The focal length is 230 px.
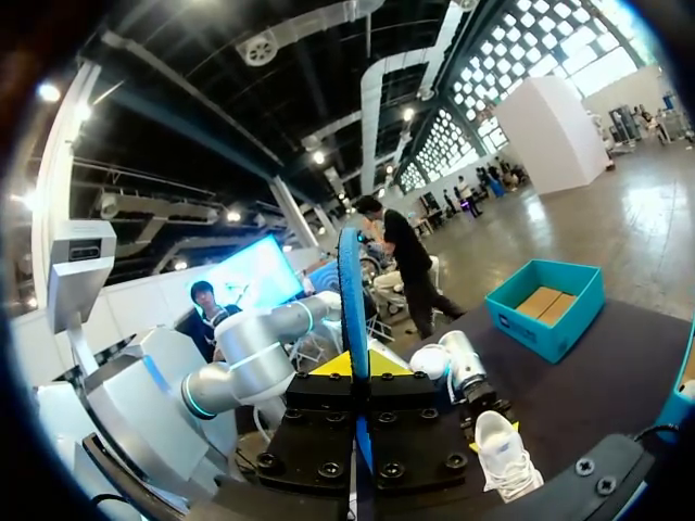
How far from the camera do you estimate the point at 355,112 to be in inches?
199.44

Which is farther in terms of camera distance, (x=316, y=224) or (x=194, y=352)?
(x=316, y=224)

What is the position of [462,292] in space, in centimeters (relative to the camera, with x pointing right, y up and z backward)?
(138.7, -35.8, -298.2)

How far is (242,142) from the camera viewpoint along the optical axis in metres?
3.946

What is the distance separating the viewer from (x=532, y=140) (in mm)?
3455

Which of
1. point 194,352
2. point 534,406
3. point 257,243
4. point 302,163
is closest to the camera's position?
point 534,406

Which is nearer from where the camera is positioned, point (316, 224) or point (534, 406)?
point (534, 406)

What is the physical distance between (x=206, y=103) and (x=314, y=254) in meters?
4.460

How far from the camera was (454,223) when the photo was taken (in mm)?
6958

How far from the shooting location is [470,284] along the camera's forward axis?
9.877 feet

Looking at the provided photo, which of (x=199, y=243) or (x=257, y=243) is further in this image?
(x=199, y=243)

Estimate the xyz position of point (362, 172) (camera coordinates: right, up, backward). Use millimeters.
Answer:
(-23, 3154, -7156)

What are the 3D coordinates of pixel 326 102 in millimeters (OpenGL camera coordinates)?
(-850, 3828, -4280)

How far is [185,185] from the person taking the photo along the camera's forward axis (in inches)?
144.11

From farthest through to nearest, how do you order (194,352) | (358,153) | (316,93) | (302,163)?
1. (358,153)
2. (302,163)
3. (316,93)
4. (194,352)

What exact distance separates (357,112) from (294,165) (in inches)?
91.07

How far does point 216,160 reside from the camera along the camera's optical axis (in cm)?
384.3

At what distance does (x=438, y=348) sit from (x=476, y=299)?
2.328m

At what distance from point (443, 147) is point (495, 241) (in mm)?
4879

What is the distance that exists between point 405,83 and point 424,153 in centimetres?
302.0

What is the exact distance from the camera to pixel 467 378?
0.489 m

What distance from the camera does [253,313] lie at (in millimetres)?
417

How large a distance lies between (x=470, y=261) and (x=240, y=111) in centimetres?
524.5
